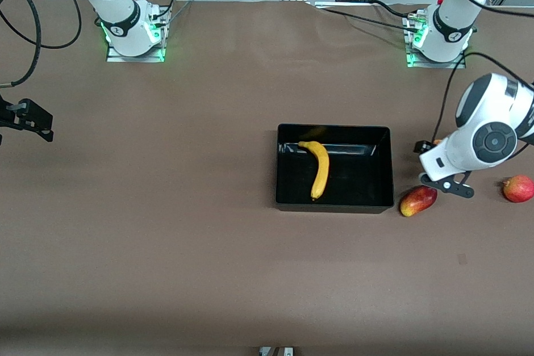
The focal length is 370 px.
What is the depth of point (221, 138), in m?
1.170
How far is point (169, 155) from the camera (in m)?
1.148
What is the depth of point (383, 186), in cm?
110.4
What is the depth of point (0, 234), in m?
1.067
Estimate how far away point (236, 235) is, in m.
1.068
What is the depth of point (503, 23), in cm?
131.3
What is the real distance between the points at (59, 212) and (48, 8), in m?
0.772
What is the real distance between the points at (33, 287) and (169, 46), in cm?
85.6
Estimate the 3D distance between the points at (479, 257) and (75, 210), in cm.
117.4
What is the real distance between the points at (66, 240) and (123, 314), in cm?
27.6
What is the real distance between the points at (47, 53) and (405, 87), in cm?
121.8
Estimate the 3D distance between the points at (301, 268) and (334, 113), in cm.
50.3
